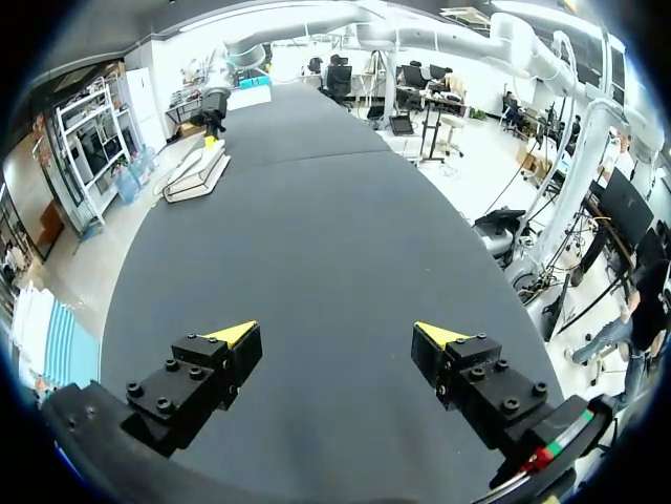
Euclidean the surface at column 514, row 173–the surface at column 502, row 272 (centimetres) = 318.9
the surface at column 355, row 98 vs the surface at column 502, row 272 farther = surface at column 355, row 98
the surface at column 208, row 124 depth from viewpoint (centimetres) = 49.0
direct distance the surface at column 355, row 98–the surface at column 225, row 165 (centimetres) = 498.5
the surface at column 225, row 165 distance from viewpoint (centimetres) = 53.5
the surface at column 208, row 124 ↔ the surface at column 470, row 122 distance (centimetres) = 554.9
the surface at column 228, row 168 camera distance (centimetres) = 52.8
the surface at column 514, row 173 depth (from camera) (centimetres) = 224.3
